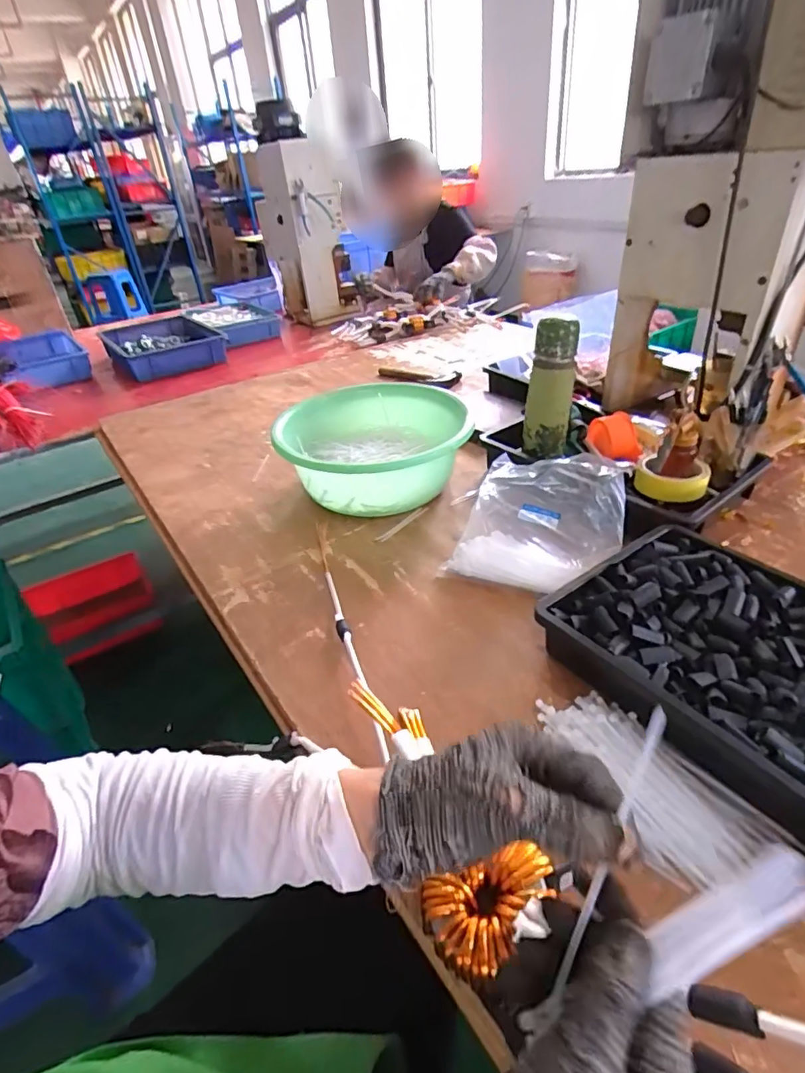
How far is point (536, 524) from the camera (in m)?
0.68
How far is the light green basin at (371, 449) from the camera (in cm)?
88.8
